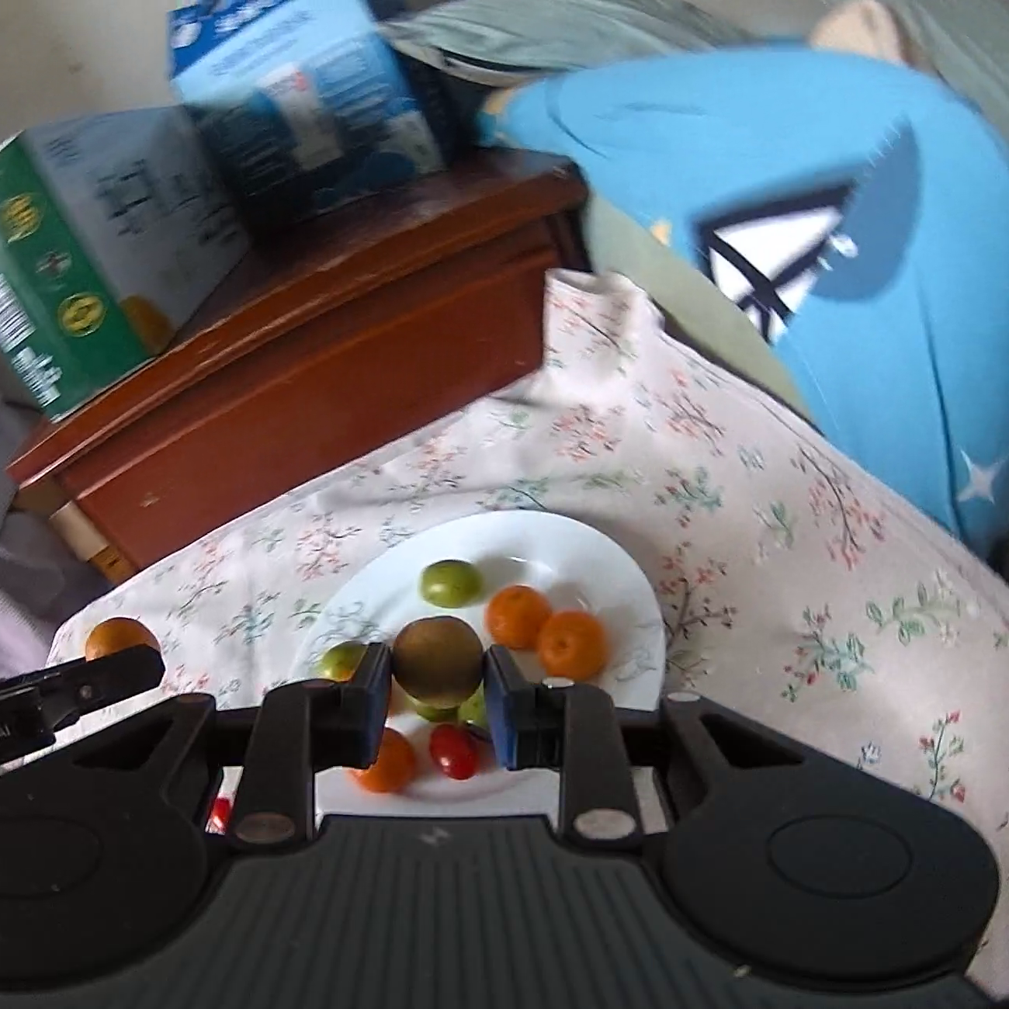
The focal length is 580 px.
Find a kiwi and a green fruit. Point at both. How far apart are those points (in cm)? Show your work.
Kiwi: at (439, 653), depth ≈ 13.8 cm
Green fruit: at (448, 583), depth ≈ 31.3 cm
Offset across the image ≈ 0.7 cm
Depth offset = 31.3 - 13.8 = 17.5 cm
Straight-line distance = sqrt(offset across the image^2 + depth offset^2) = sqrt(0.7^2 + 17.5^2) = 17.5 cm
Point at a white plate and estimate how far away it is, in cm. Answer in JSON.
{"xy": [556, 555], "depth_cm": 31.9}
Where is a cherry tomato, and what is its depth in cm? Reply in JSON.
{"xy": [452, 747], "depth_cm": 24.7}
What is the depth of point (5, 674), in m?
0.57
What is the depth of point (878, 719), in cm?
18.3
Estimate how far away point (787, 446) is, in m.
0.22
